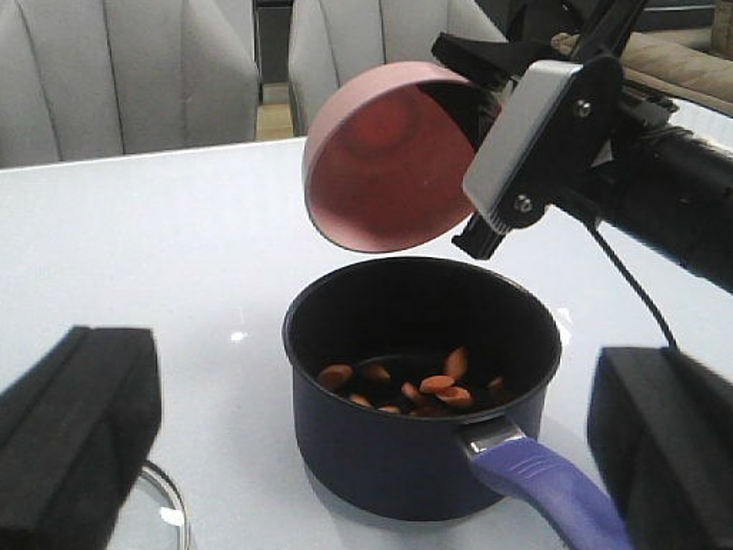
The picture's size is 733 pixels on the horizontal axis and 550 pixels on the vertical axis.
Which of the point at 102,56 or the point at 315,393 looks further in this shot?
the point at 102,56

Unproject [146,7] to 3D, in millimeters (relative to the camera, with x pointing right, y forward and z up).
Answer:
(-398, 1249, 483)

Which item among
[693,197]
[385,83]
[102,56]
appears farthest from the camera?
[102,56]

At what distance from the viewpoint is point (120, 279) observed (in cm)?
64.6

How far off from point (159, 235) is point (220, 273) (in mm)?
105

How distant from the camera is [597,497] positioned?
1.021ft

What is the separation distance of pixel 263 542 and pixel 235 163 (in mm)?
561

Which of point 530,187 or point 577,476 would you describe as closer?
point 530,187

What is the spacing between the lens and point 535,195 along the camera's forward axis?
12.06 inches

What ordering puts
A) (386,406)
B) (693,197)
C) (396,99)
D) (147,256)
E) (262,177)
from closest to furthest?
(693,197) < (396,99) < (386,406) < (147,256) < (262,177)

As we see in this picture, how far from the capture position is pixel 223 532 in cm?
41.6

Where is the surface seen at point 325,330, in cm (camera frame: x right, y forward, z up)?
(-2.9, 50.3, -3.9)

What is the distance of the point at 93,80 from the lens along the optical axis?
4.109 ft

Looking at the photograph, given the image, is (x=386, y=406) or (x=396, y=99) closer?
(x=396, y=99)

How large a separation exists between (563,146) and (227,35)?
109.3 cm

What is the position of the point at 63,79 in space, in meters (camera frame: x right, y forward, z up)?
(-0.529, 1.220, 0.342)

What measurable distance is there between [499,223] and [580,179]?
41mm

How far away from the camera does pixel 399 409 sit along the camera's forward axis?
0.49m

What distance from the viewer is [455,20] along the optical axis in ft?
4.58

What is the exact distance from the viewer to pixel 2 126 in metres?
1.13

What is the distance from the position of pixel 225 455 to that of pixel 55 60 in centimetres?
99.0

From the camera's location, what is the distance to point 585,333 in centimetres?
57.3

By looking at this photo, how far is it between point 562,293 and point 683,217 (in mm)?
335
